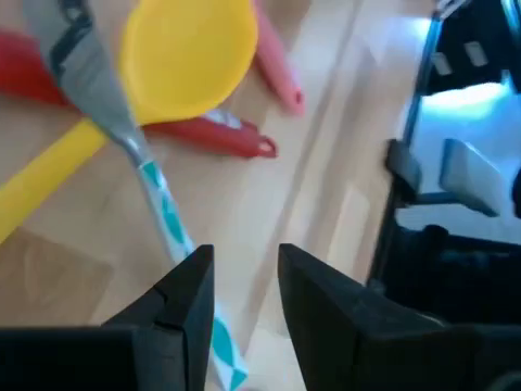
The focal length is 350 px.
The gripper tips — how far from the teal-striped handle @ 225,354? Measured at the fingertips, my distance to the teal-striped handle @ 225,354 is 0.073 metres.
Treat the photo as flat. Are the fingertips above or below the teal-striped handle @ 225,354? In the photo, the fingertips are above the teal-striped handle @ 225,354.
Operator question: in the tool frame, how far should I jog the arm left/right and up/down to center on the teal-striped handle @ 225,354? The alignment correction needed for the teal-striped handle @ 225,354 in gripper coordinates is 0.006 metres to the left and 0.066 metres down.
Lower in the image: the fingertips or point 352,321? Point 352,321 is lower in the image.
